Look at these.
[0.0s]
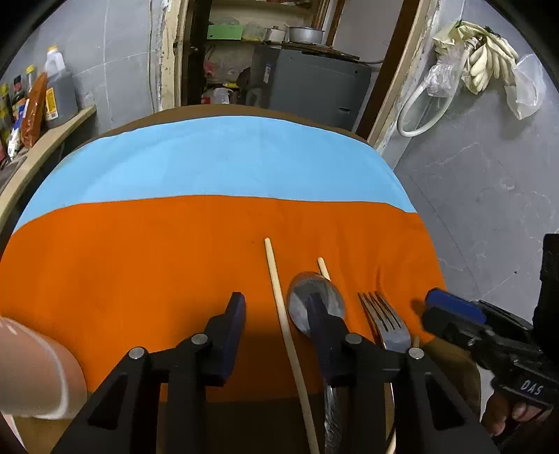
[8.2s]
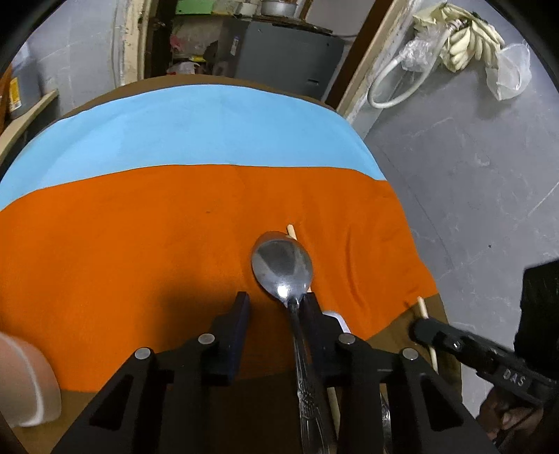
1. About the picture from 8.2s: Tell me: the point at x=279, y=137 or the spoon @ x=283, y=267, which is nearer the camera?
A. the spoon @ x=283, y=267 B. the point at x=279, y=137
A. the spoon @ x=283, y=267
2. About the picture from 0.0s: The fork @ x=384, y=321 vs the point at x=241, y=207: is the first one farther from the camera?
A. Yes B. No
B. No
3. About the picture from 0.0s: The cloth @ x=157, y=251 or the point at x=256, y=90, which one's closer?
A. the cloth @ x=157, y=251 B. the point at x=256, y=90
A. the cloth @ x=157, y=251
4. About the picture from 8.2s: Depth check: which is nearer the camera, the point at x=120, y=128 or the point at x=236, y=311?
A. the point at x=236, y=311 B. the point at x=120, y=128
A. the point at x=236, y=311
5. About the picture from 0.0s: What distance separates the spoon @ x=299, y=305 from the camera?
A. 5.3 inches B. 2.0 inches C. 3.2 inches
A. 5.3 inches
